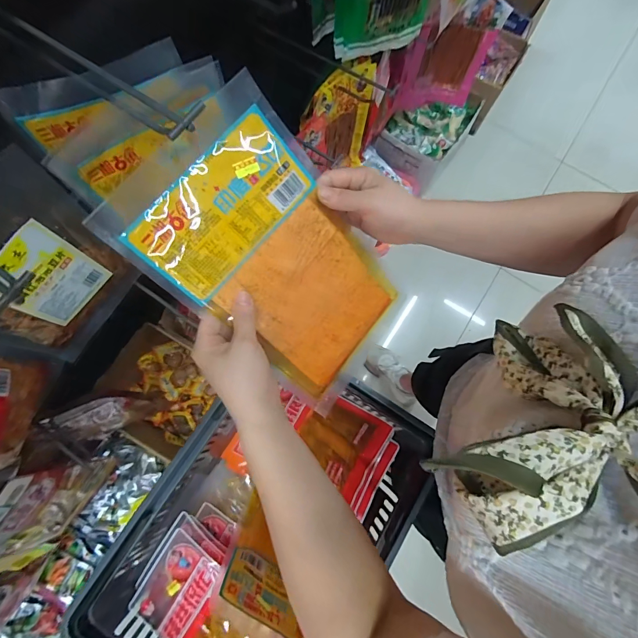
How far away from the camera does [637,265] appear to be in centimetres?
19.7

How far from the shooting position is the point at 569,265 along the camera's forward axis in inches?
13.57

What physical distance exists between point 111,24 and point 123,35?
0.067 ft

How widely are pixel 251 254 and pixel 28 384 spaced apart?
0.355m

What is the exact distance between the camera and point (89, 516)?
2.674 ft

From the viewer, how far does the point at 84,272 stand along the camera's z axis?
43.1cm

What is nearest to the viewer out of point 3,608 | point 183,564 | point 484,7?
point 183,564

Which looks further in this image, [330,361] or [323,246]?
[330,361]

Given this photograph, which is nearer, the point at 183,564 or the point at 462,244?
the point at 462,244

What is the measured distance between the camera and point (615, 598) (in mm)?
132

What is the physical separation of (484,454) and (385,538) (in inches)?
15.94

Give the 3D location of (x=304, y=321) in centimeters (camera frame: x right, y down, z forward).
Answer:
(-1.5, 0.2, 35.1)

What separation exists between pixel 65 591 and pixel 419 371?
99.4 centimetres

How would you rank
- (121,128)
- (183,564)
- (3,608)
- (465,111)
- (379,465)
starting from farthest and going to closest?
1. (465,111)
2. (3,608)
3. (379,465)
4. (183,564)
5. (121,128)

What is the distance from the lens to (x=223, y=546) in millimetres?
506

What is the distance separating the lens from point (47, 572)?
77.6 centimetres

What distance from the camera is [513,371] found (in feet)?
0.650

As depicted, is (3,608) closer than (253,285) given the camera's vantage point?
No

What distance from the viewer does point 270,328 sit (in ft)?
1.102

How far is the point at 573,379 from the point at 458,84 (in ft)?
3.429

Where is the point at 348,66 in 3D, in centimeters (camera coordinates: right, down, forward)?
(5.8, -49.6, 67.6)

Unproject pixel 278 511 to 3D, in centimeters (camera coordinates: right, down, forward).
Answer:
(-3.1, 14.9, 26.6)

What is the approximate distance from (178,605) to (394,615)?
373 mm
